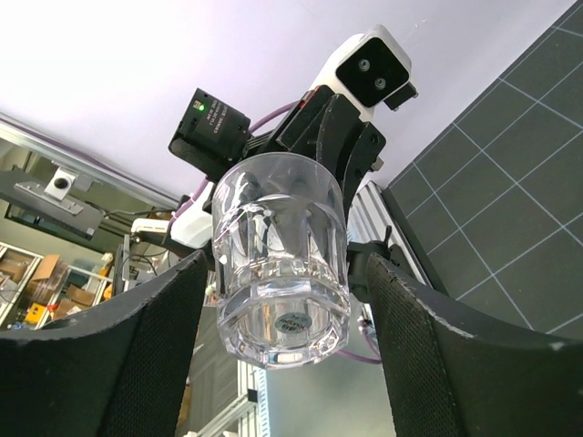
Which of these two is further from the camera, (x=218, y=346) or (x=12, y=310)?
(x=12, y=310)

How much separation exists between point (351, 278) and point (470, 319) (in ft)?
1.525

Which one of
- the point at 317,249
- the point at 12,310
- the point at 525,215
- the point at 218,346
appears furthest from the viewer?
the point at 12,310

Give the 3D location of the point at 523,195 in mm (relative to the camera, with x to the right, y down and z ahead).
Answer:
(345, -34, 529)

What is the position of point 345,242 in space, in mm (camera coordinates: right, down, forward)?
(23, 10, 153)

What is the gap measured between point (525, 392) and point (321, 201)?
0.337 ft

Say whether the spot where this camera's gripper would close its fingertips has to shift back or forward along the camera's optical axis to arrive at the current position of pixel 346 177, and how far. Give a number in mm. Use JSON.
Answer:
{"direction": "forward", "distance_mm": 79}

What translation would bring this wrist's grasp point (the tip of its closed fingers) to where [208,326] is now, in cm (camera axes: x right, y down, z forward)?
(-76.9, 96.8, 309.2)

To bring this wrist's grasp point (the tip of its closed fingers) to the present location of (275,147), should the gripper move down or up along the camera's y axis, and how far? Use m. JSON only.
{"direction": "up", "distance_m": 0.068}

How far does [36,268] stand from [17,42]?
3658 mm

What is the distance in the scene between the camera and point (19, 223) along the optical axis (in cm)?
402.9

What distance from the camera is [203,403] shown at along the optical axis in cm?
267.2

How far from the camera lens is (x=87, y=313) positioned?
3.32 inches

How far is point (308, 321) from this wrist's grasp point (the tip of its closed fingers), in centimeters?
3.0

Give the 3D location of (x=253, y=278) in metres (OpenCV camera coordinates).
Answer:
(-0.014, 0.021, 0.124)

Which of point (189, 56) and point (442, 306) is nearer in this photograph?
point (442, 306)

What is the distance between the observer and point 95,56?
630 mm

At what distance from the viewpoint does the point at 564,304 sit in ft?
1.402

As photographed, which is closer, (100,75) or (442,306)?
(442,306)

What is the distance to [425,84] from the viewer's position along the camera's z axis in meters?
0.714

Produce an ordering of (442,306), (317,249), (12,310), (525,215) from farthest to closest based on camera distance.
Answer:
(12,310)
(525,215)
(317,249)
(442,306)

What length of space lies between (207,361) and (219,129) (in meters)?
2.995

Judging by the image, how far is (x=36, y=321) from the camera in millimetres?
3228

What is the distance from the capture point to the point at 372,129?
0.251 meters

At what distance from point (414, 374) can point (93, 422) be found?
7.6cm

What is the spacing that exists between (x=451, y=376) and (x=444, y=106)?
76.0 cm

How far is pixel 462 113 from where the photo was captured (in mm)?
706
